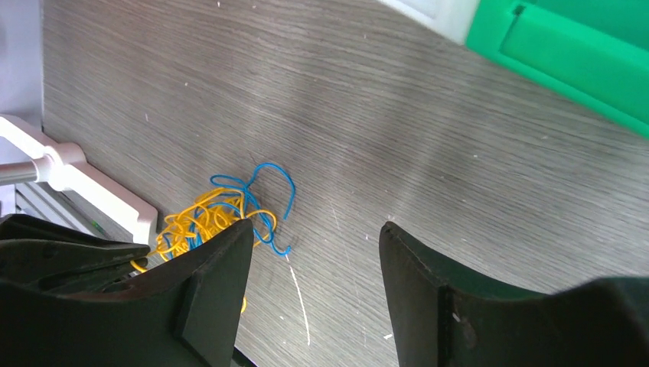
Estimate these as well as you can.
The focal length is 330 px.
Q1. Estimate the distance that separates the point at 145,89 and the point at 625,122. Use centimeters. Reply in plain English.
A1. Measured in 3D, the distance from the point at 145,89 to the point at 625,122 is 35.3 centimeters.

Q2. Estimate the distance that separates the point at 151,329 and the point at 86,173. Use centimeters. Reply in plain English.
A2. Measured in 3D, the distance from the point at 151,329 to the point at 86,173 is 39.8 centimeters.

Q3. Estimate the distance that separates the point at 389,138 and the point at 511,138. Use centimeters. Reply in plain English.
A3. Measured in 3D, the distance from the point at 389,138 to the point at 511,138 is 6.6 centimeters.

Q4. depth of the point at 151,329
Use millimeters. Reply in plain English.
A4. The estimated depth of the point at 151,329 from the camera is 61 millimeters.

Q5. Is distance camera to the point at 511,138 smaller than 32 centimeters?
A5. Yes

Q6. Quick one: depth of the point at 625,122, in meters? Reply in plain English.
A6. In this image, the depth of the point at 625,122 is roughly 0.123 meters.

